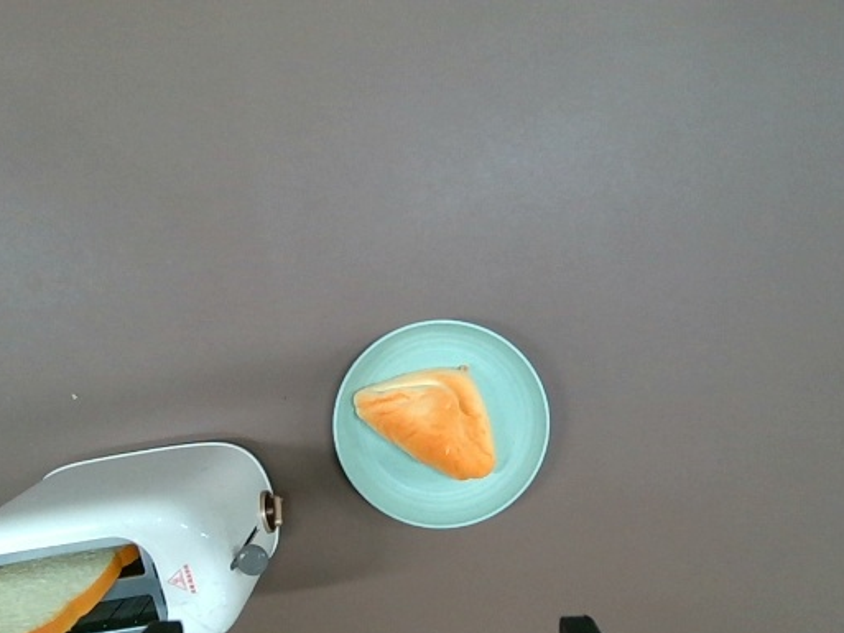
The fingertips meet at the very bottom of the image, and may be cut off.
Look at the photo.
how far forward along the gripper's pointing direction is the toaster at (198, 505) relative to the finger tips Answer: 12.5 inches
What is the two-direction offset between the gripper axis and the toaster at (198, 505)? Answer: Left by 6.3 inches; down by 2.8 inches
